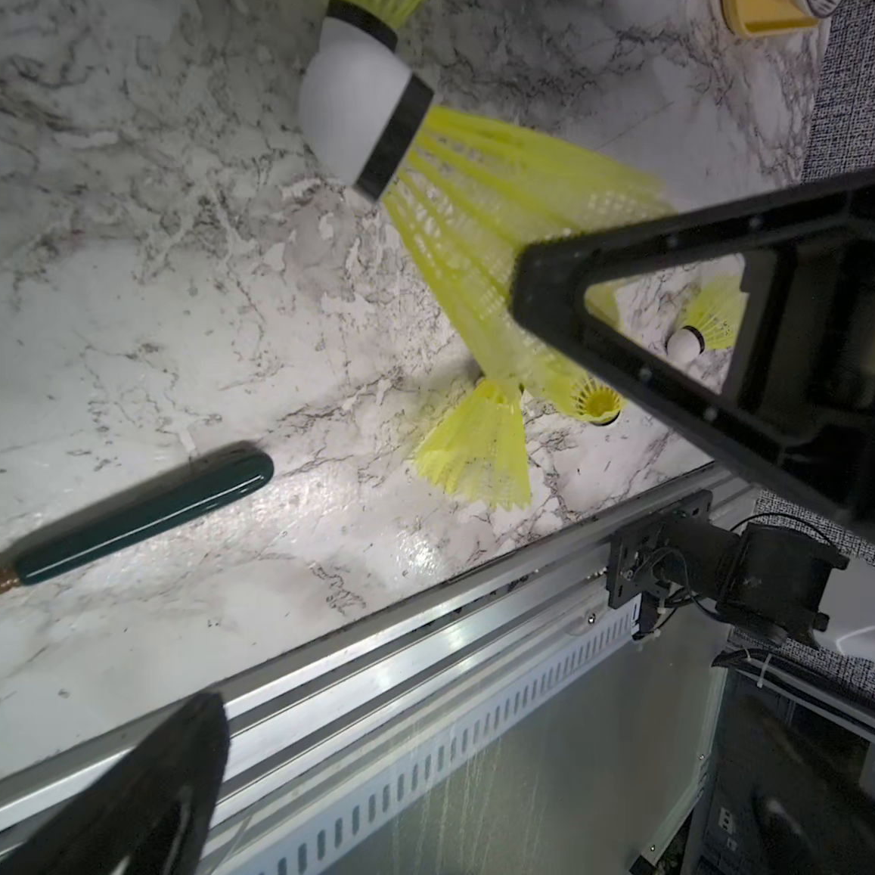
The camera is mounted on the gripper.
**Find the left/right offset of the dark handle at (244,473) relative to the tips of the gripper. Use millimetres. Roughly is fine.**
84 millimetres left.

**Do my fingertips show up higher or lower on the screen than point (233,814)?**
Higher.

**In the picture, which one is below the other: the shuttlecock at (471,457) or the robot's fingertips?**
The robot's fingertips.

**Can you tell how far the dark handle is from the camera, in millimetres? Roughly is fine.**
Approx. 196 millimetres.

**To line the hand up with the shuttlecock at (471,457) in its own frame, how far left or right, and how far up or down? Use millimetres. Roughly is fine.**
4 millimetres right / 27 millimetres down.

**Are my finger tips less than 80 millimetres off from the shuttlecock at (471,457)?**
No.

